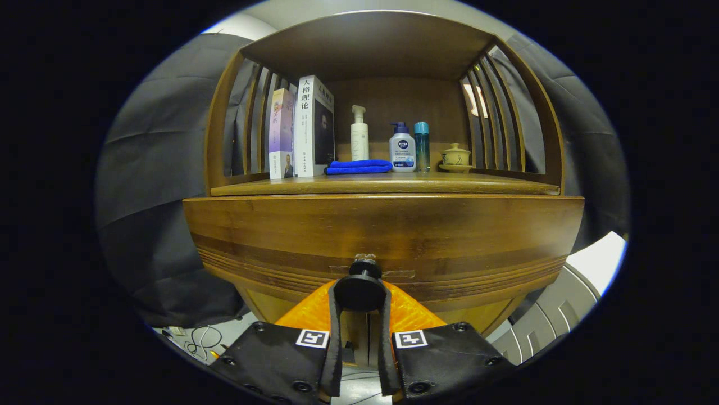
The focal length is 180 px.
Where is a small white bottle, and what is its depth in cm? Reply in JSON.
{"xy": [403, 155], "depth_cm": 39.1}
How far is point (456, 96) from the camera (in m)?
0.410
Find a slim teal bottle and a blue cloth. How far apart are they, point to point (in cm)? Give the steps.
Slim teal bottle: at (420, 127), depth ~ 37.5 cm
Blue cloth: at (373, 165), depth ~ 36.5 cm
Offset across the image ~ 16.1 cm
Depth offset = 37.5 - 36.5 = 1.0 cm
Straight-line distance = sqrt(offset across the image**2 + depth offset**2) = sqrt(16.1**2 + 1.0**2) = 16.1 cm
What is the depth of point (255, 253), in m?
0.196
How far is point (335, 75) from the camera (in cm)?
40.8
